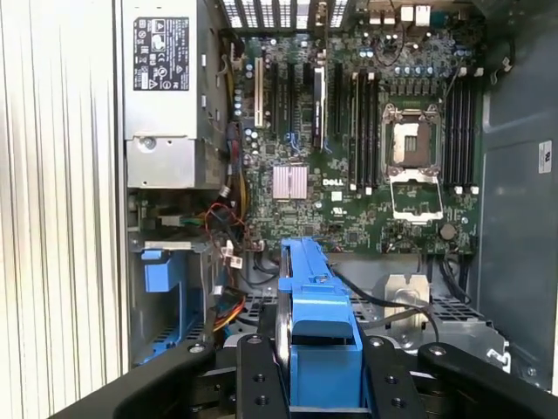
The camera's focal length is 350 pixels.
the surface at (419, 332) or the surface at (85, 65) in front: the surface at (419, 332)
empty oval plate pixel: can't see any empty oval plate
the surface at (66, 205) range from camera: 49 centimetres
